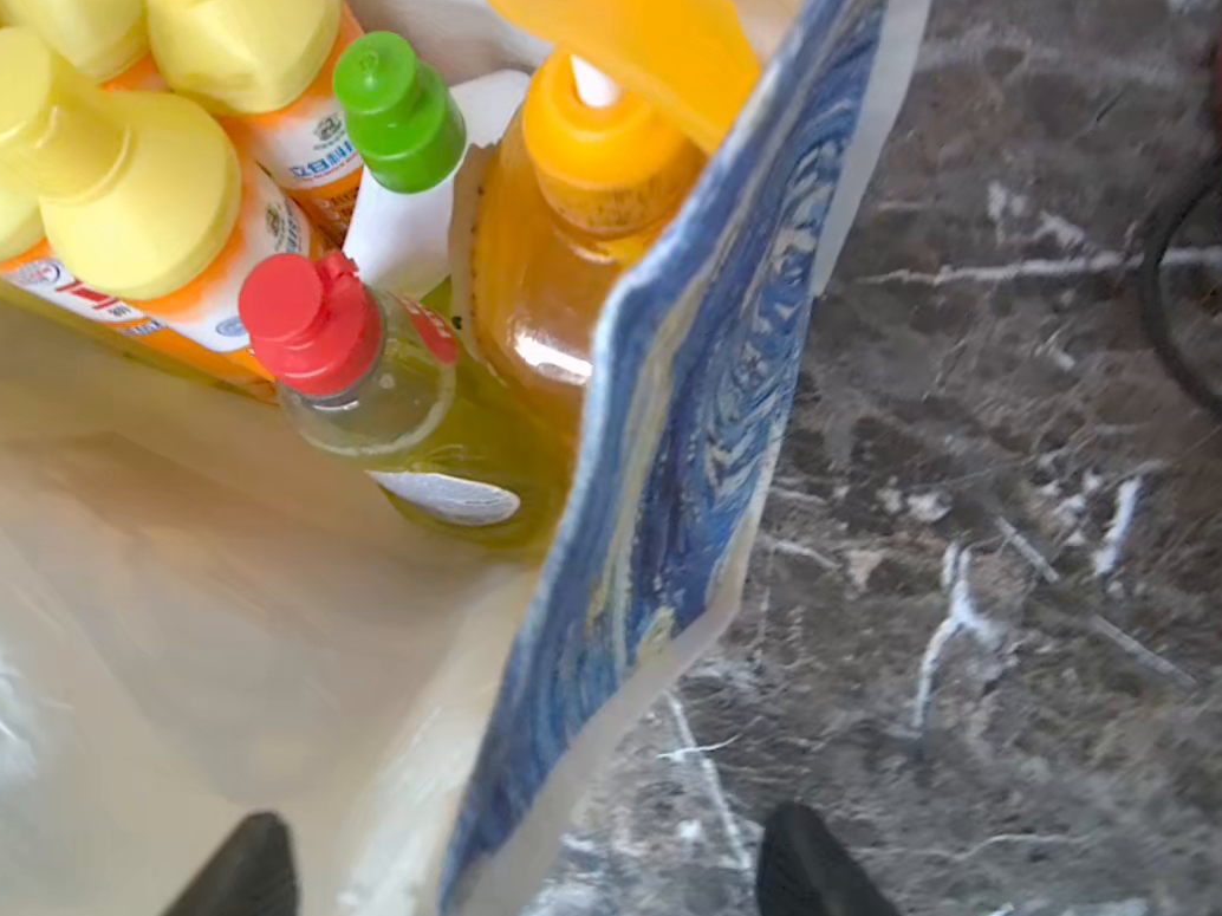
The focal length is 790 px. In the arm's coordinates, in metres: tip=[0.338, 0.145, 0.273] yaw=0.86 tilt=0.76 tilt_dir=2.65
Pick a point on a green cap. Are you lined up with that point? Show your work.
Green cap: at (407, 125)
Spot straight below the gripper: (648, 703)
Error right in the image ≈ -0.045 m
Error up in the image ≈ 0.139 m
Image right, in the arm's axes = (cos(yaw), sin(yaw)) = (cos(0.86), sin(0.86)) = (0.652, 0.758)
Image up, in the arm's axes = (-sin(yaw), cos(yaw)) = (-0.758, 0.652)
Move = error right × image right + error up × image up = -0.045 × (0.652, 0.758) + 0.139 × (-0.758, 0.652) = (-0.135, 0.057) m
Target = tip + move = (0.338, 0.145) + (-0.135, 0.057) = (0.203, 0.202) m
Length of the move = √((-0.135)² + 0.057²) = 0.147 m
Lined up (within 0.02 m)? 0.147 ≥ 0.02, so no
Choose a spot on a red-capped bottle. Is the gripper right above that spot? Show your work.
Red-capped bottle: at (383, 391)
Spot straight below the gripper: (648, 703)
Error right in the image ≈ -0.053 m
Error up in the image ≈ 0.078 m
Image right, in the arm's axes = (cos(yaw), sin(yaw)) = (cos(0.86), sin(0.86)) = (0.652, 0.758)
Image up, in the arm's axes = (-sin(yaw), cos(yaw)) = (-0.758, 0.652)
Move = error right × image right + error up × image up = -0.053 × (0.652, 0.758) + 0.078 × (-0.758, 0.652) = (-0.094, 0.011) m
Target = tip + move = (0.338, 0.145) + (-0.094, 0.011) = (0.244, 0.156) m
Length of the move = √((-0.094)² + 0.011²) = 0.095 m
Lined up (within 0.02 m)? 0.095 ≥ 0.02, so no
